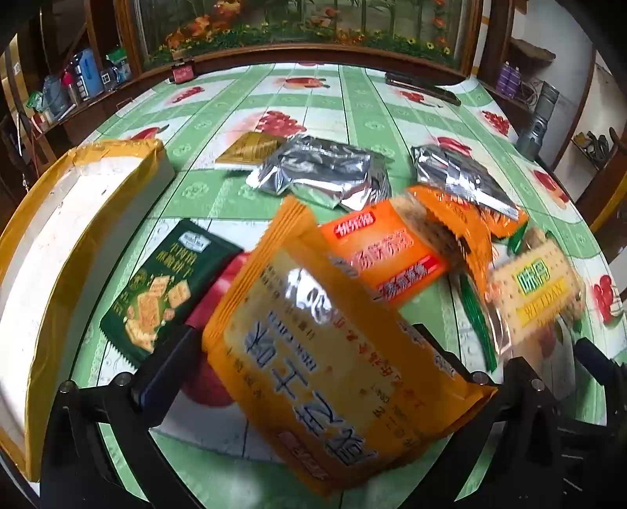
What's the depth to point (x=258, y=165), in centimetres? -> Depth: 15.8 centimetres.
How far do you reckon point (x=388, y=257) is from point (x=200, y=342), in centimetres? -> Around 9.9 centimetres.
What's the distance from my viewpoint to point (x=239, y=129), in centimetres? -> The camera is 22.5 centimetres from point (x=239, y=129).
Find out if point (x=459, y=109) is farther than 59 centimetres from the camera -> no
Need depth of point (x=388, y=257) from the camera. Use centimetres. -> 11.1 centimetres, roughly.
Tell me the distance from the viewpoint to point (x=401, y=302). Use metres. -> Point (x=401, y=302) sits about 0.103 metres away.
